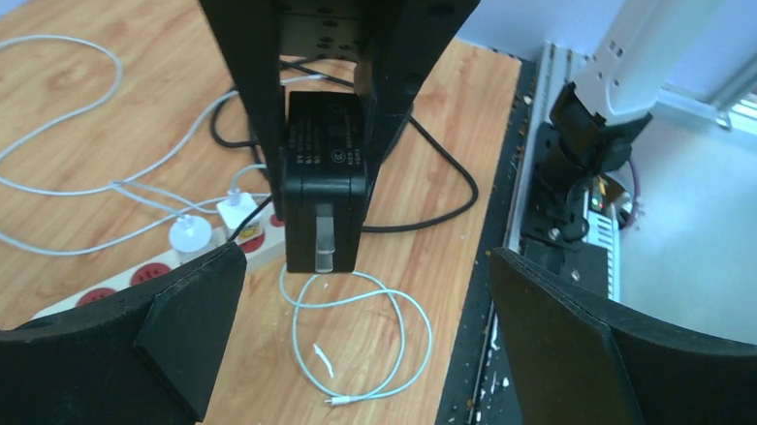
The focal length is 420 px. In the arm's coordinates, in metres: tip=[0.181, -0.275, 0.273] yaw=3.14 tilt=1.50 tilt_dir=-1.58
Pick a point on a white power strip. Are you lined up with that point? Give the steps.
White power strip: pixel (263, 248)
Spot straight below the gripper: (337, 395)
Error right in the picture ≈ -0.080 m
Error up in the picture ≈ 0.121 m
Picture right, in the arm's axes = (cos(yaw), sin(yaw)) = (cos(3.14), sin(3.14)) = (-1.000, 0.002)
Picture up, in the arm's axes = (-sin(yaw), cos(yaw)) = (-0.002, -1.000)
Move = error right · picture right + error up · picture up = -0.080 · (-1.000, 0.002) + 0.121 · (-0.002, -1.000) = (0.080, -0.121) m
Target = tip + move = (0.181, -0.275) + (0.080, -0.121) = (0.261, -0.396) m
Distance to move = √(0.080² + (-0.121)²) = 0.145 m
Lined up (within 0.02 m)? 0.145 ≥ 0.02, so no
